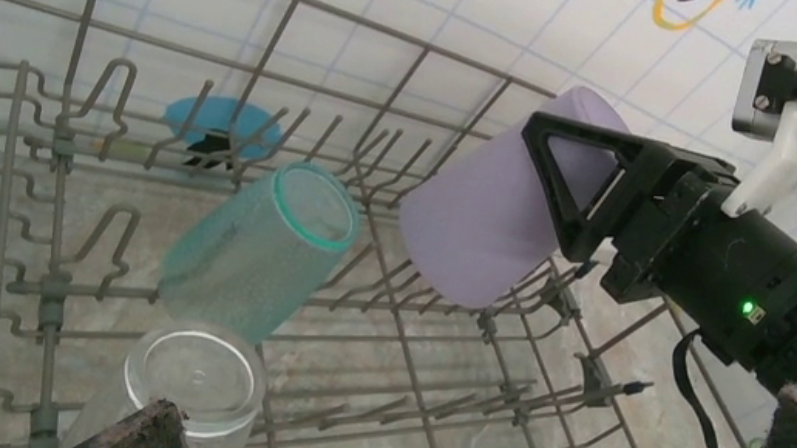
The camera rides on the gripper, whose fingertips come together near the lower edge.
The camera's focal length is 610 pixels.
(1) Is the dish rack located at (91, 186) less than 920 mm from the gripper's fingertips? Return a boolean.
Solution: true
(2) Would the gripper still be short of the lavender plastic tumbler located at (476, 224) after advancing 520 mm in the direction it points? Return a boolean.
Solution: false
